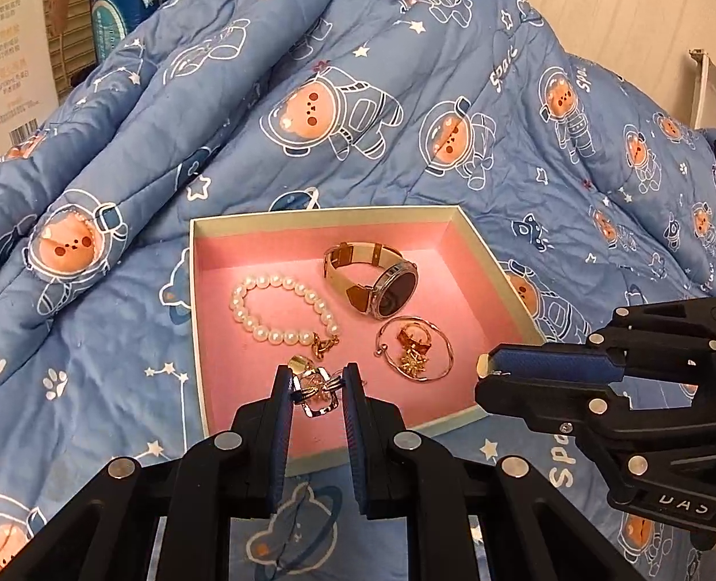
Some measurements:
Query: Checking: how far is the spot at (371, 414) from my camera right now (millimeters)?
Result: 92 millimeters.
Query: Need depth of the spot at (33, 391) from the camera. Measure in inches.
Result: 5.1 inches.
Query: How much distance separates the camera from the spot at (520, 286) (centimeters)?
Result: 29.6 centimeters.
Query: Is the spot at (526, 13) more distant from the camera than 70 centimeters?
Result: No.
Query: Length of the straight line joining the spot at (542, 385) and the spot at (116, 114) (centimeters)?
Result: 32.7 centimeters.
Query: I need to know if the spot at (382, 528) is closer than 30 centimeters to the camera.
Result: Yes.
